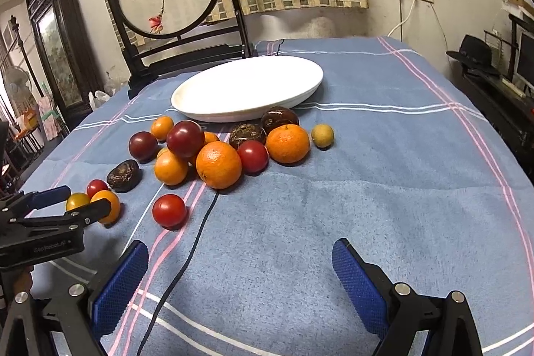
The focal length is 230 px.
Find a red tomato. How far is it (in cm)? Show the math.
Position in the image: (169, 211)
Endpoints: (169, 194), (169, 228)
Size in the image = 228 - 194 = 34 px
Real size ≈ 3.1 cm
Distance = focal length * real size / size in the image = 230 * 3.1 / 34 = 21.0 cm
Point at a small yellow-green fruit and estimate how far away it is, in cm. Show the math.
Position in the image: (323, 136)
Endpoints: (318, 124), (327, 147)
Size in the image = sqrt((327 - 318)^2 + (147 - 124)^2) = 25 px
Real size ≈ 2.6 cm
Distance = focal length * real size / size in the image = 230 * 2.6 / 25 = 23.9 cm
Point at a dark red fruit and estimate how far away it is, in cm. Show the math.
Position in the image: (185, 139)
Endpoints: (174, 153), (198, 124)
Size in the image = sqrt((198 - 174)^2 + (153 - 124)^2) = 38 px
Real size ≈ 3.7 cm
Distance = focal length * real size / size in the image = 230 * 3.7 / 38 = 22.4 cm
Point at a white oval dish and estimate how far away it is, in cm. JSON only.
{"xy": [236, 91], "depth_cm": 39.4}
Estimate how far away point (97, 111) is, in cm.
57.0
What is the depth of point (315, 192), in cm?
19.8
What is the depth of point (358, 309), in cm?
7.5
